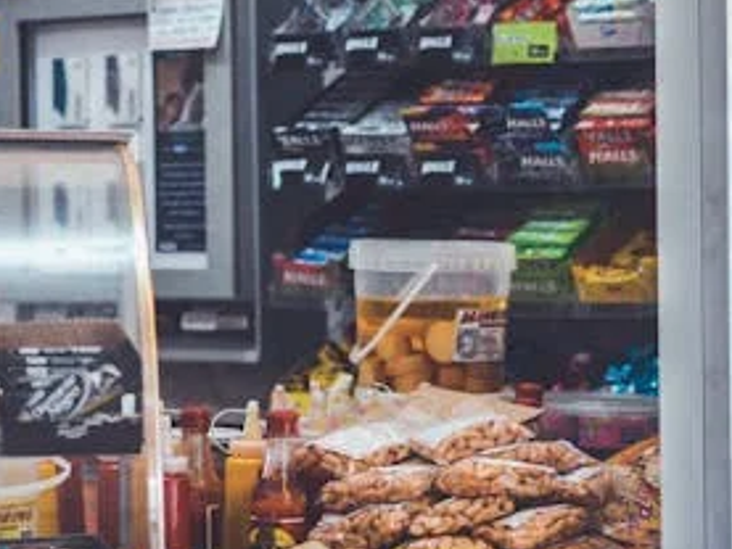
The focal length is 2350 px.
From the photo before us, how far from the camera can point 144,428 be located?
98.9 inches

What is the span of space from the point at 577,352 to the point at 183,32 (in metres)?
1.04

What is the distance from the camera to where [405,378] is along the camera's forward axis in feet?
12.3

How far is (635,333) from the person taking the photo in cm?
484

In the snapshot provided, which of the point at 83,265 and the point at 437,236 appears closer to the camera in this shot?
the point at 83,265

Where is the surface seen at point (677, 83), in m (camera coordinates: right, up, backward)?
(0.35, 0.21, -2.65)

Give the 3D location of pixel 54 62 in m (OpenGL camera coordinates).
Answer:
(-0.69, 0.47, -5.16)

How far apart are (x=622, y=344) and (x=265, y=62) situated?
0.93m

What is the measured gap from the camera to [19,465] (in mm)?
2525

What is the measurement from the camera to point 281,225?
4958mm

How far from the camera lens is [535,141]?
449cm

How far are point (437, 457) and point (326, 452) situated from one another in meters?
0.15

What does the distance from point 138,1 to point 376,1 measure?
566 mm

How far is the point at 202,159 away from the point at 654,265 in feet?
3.40

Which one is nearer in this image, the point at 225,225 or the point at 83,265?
the point at 83,265

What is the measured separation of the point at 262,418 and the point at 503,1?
148 centimetres

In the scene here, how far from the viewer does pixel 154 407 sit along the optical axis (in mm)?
2511

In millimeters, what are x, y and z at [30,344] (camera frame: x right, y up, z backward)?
(-366, -77, -2550)

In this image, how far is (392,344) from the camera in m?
3.76

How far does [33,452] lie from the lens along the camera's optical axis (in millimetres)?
2500
